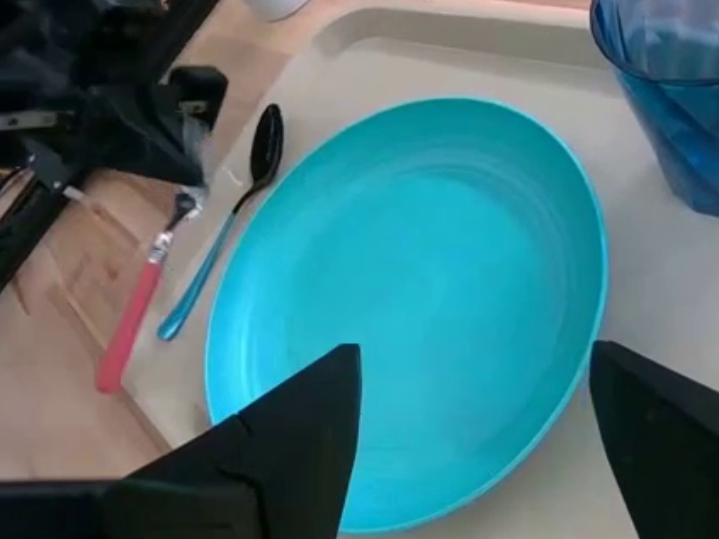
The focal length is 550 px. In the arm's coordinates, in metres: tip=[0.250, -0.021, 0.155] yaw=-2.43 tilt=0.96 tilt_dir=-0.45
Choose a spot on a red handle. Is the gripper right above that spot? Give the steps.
Red handle: at (135, 322)
Where the gripper would land: (650, 471)
Gap right in the picture ≈ -0.363 m
Gap up in the picture ≈ 0.135 m
Picture right, in the arm's axes = (cos(yaw), sin(yaw)) = (cos(-2.43), sin(-2.43)) = (-0.757, -0.653)
Picture up, in the arm's axes = (-sin(yaw), cos(yaw)) = (0.653, -0.757)
Move = gap right × picture right + gap up × picture up = -0.363 × (-0.757, -0.653) + 0.135 × (0.653, -0.757) = (0.363, 0.135) m
Target = tip + move = (0.250, -0.021) + (0.363, 0.135) = (0.613, 0.114) m
Length of the move = √(0.363² + 0.135²) = 0.387 m
Lined up (within 0.02 m)? 0.387 ≥ 0.02, so no
